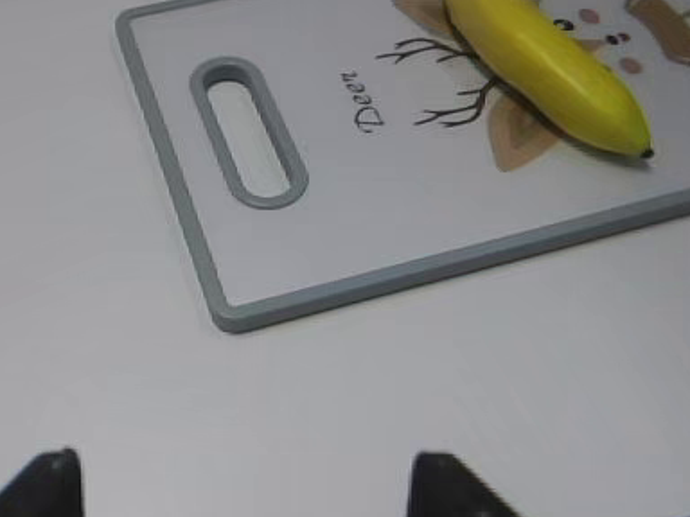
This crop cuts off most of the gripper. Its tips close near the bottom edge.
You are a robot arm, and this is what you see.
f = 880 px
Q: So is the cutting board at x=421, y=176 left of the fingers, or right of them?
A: right
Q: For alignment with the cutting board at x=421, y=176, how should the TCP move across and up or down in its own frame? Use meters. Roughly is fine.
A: right by 0.09m, then down by 0.04m
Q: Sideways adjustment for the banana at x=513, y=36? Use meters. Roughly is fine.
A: right by 0.14m
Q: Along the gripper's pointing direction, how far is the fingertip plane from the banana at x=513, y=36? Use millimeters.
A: 359mm
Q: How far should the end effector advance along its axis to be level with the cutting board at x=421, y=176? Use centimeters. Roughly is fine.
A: 32cm
